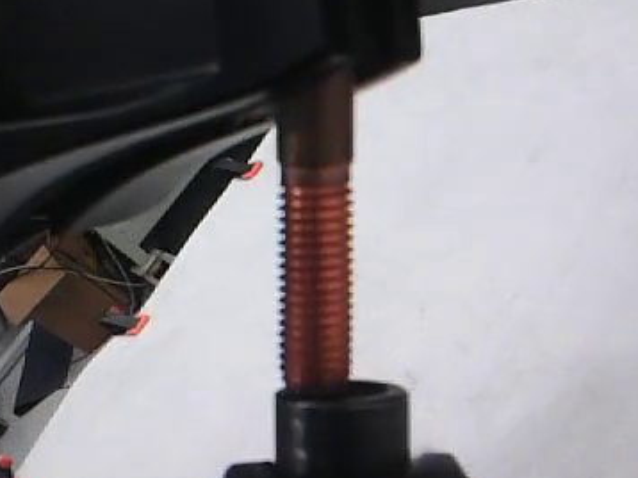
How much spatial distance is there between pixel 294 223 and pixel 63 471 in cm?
51.2

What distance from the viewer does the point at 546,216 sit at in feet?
1.433

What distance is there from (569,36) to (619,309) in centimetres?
21.8

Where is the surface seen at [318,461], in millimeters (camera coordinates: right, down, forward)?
(0, 26, 103)

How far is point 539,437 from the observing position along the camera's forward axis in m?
0.355

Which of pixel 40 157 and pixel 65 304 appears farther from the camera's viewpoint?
pixel 65 304

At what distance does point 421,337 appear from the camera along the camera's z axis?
438mm

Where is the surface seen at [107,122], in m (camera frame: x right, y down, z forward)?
(-0.028, -0.015, 0.115)

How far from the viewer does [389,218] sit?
1.714ft

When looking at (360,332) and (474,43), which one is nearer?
(360,332)

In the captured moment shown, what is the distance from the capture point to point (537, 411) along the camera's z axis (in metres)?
0.364

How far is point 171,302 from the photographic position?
2.056 feet

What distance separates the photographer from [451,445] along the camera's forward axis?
0.381 m

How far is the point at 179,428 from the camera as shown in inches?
20.44

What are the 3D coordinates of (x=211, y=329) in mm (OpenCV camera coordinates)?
(-71, 59, 570)

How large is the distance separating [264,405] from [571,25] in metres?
0.292

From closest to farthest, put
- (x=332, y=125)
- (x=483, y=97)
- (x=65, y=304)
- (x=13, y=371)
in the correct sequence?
(x=332, y=125) → (x=483, y=97) → (x=65, y=304) → (x=13, y=371)

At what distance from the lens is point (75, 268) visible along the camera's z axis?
7.942 ft

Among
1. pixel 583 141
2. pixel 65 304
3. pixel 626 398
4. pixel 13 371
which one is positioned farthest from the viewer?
pixel 13 371

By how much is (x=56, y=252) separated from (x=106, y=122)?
240.1 cm

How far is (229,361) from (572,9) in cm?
30.3

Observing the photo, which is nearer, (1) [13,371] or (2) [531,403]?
(2) [531,403]

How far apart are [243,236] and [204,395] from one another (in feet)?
0.453
